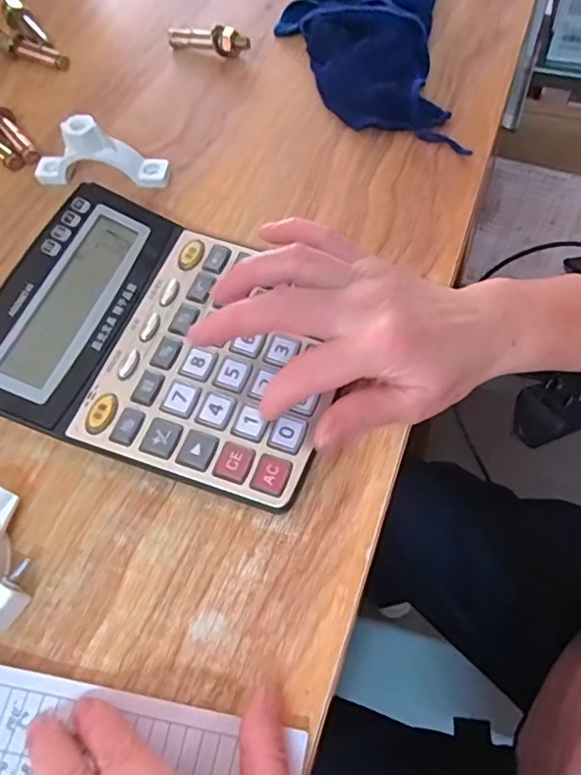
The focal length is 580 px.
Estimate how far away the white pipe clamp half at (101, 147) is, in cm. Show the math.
Edges: (37, 162), (169, 166)
True size ≈ 8.5 cm
Size in pixels = √((169 − 37)² + (166 − 162)²) = 132 px
Distance = focal length × true size ÷ size in pixels = 580 × 8.5 ÷ 132 = 37.3 cm
